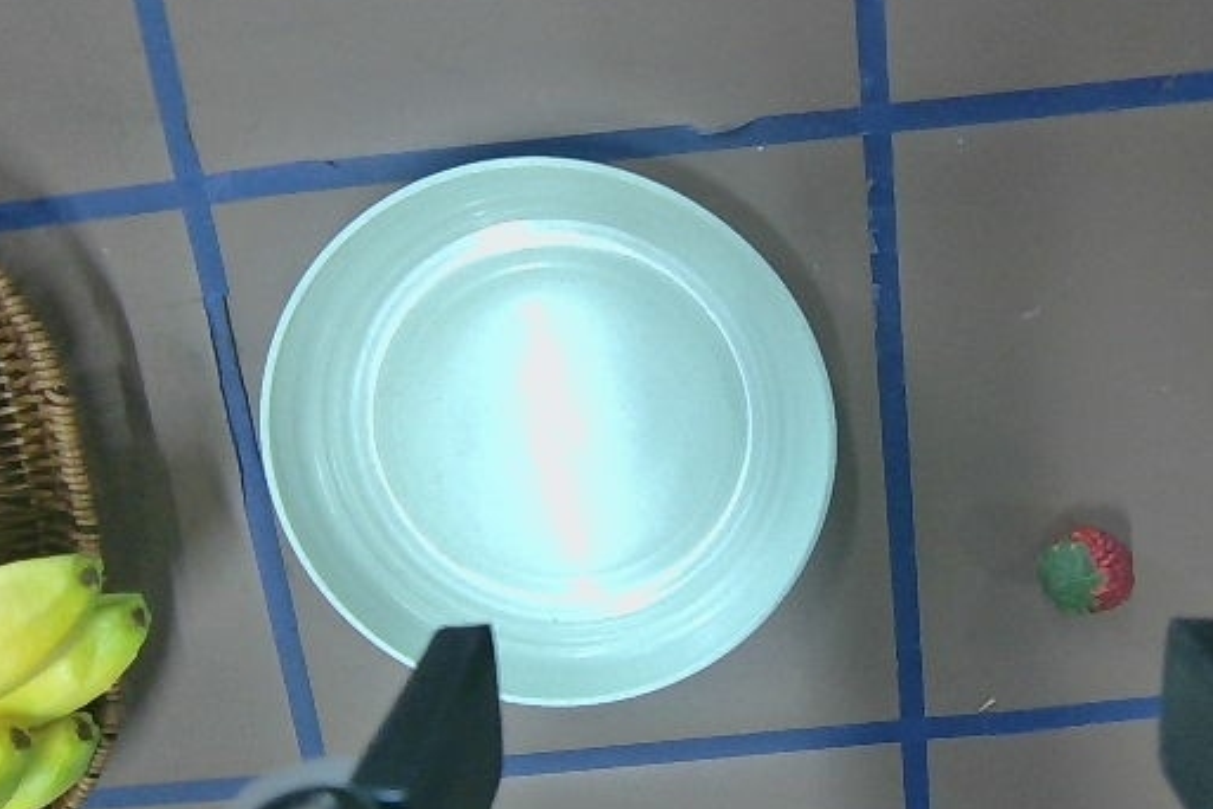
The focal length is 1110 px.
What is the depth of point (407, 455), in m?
0.403
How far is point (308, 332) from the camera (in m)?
0.379
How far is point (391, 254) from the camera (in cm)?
37.6
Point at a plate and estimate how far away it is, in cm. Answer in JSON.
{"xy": [549, 415], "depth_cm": 40.0}
